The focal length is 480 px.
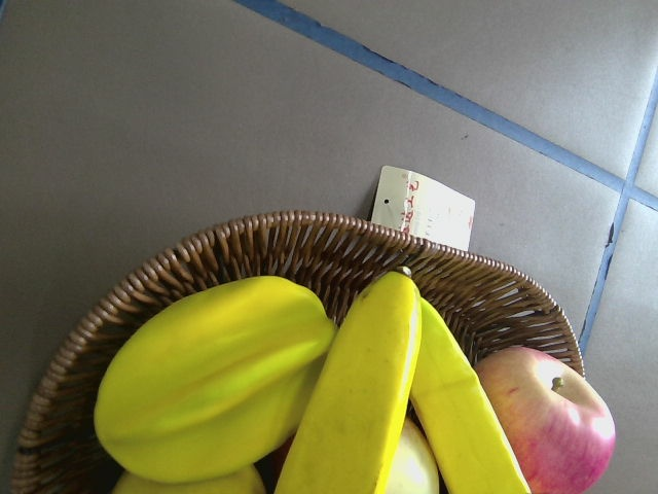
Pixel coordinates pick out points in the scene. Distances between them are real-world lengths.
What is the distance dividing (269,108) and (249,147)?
0.023 metres

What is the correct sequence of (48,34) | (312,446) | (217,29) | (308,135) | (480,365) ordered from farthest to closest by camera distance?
(480,365)
(308,135)
(217,29)
(48,34)
(312,446)

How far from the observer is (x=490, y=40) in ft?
0.962

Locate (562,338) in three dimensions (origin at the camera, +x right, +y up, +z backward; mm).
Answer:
(142, -57, -291)

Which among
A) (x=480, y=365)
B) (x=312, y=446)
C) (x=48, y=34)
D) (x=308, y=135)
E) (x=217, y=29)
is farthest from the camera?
(x=480, y=365)

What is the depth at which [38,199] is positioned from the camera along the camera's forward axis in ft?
0.678

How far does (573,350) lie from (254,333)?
0.209m

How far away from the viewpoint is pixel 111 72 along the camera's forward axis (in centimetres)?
21.3

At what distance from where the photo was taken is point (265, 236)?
21.0cm

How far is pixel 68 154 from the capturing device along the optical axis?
0.209 metres

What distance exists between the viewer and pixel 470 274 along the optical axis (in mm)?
257

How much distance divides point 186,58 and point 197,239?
9.3 centimetres

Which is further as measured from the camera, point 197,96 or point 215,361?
point 197,96

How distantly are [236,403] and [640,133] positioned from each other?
354mm

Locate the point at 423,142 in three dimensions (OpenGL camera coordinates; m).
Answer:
(0.055, 0.061, -0.282)

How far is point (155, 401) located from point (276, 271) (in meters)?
0.086

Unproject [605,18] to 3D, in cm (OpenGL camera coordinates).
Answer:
(19.2, 15.9, -33.0)

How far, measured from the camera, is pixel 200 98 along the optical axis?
0.229 meters

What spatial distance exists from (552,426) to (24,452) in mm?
232

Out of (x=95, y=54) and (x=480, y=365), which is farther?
(x=480, y=365)

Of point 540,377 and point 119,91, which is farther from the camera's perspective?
point 540,377

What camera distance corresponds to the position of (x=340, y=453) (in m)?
0.176

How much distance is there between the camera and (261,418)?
7.47 inches
